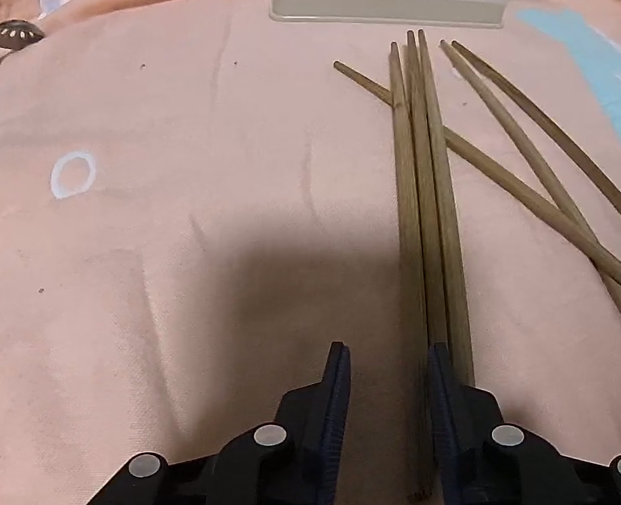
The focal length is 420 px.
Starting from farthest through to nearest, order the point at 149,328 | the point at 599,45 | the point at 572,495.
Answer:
the point at 599,45, the point at 149,328, the point at 572,495

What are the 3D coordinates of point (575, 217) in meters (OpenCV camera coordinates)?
(0.121, -0.017, 0.164)

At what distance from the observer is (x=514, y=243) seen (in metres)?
0.158

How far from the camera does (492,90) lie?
22.5 centimetres

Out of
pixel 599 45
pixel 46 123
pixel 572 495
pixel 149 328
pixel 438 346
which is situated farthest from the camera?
pixel 599 45

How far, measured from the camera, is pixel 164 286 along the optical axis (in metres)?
0.147

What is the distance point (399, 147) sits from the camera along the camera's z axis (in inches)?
7.32

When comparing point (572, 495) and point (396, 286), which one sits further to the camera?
point (396, 286)

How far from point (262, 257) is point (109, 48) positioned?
8.57 inches

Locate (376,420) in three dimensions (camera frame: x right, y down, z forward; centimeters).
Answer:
(1.9, 5.2, 12.1)

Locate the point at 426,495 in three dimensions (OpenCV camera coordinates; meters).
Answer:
(0.031, 0.073, 0.106)

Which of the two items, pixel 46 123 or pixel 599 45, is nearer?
pixel 46 123

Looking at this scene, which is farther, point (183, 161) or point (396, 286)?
point (183, 161)

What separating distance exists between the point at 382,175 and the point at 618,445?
0.148 metres

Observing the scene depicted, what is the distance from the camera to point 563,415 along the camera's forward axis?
11.7cm

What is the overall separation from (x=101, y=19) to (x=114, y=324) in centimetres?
28.0

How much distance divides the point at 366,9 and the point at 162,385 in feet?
0.895

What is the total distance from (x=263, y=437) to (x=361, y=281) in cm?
8.0

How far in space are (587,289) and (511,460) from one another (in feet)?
0.375

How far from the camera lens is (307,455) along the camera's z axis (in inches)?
2.88

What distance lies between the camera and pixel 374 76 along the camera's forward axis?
0.226 m

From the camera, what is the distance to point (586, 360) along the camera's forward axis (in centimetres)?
12.7

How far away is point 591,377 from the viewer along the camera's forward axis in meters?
0.123
